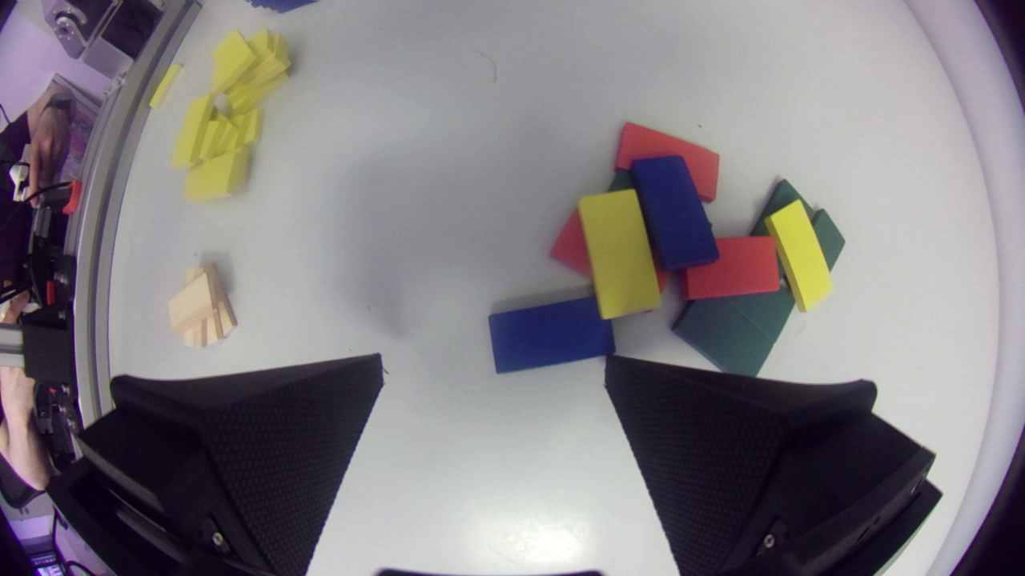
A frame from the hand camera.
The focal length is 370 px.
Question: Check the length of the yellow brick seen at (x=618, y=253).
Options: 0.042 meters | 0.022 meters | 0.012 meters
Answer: 0.042 meters

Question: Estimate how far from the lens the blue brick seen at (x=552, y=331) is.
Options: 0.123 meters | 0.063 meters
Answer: 0.123 meters

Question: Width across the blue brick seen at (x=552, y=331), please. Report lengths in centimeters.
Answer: 2.1 centimeters.

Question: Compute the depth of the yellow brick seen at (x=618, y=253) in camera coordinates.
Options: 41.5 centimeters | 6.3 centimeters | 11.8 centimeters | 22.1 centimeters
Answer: 11.8 centimeters

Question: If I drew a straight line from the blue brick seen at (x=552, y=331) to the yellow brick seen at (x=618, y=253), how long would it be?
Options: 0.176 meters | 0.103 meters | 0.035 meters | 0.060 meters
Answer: 0.035 meters

